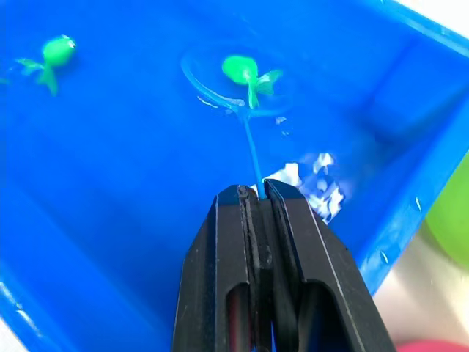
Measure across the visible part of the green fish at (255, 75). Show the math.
Actual size ≈ 3.2 cm
Endpoints: (240, 55), (270, 95)
Apparent size = √((270 − 240)² + (95 − 55)²) = 50 px
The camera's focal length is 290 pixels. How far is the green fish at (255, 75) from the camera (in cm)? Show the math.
Distance from the camera = focal length × actual size ÷ apparent size = 290 × 3.2 ÷ 50 = 18.6 cm
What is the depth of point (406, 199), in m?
0.102
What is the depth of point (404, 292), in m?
0.174
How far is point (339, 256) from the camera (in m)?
0.061
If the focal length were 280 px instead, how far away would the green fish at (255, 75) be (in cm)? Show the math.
Distance from the camera = focal length × actual size ÷ apparent size = 280 × 3.2 ÷ 50 = 17.9 cm
